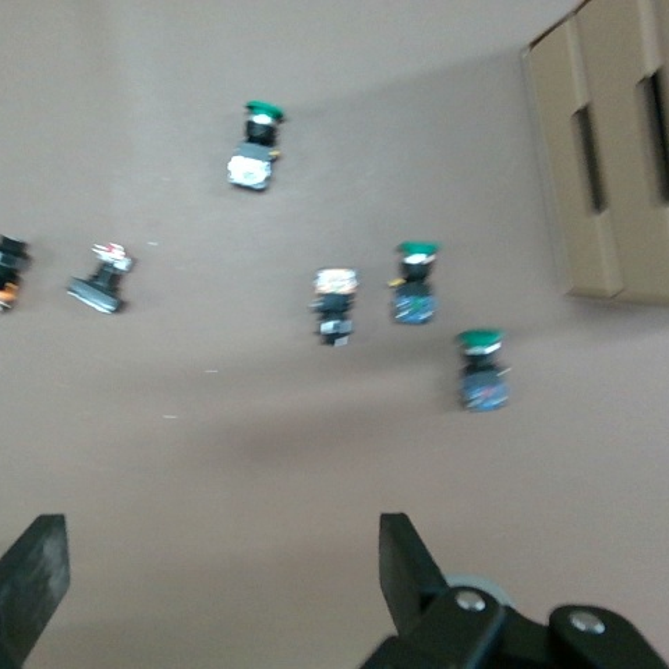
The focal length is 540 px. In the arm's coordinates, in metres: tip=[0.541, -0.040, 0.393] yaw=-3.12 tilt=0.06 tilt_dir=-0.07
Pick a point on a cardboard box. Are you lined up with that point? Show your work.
Cardboard box: pixel (625, 152)
Where the gripper would land: (266, 351)
Gap right in the image ≈ 0.279 m
Gap up in the image ≈ 0.169 m
Image right, in the arm's axes = (cos(yaw), sin(yaw)) = (cos(-3.12), sin(-3.12)) = (-1.000, -0.022)
Image up, in the arm's axes = (-sin(yaw), cos(yaw)) = (0.022, -1.000)
Move = gap right * image right + gap up * image up = 0.279 * (-1.000, -0.022) + 0.169 * (0.022, -1.000) = (-0.275, -0.175) m
New position = tip + move = (0.541, -0.040) + (-0.275, -0.175) = (0.266, -0.215) m
Length of the move = sqrt((-0.275)^2 + (-0.175)^2) = 0.326 m
Lined up (within 0.02 m)? 0.326 >= 0.02, so no
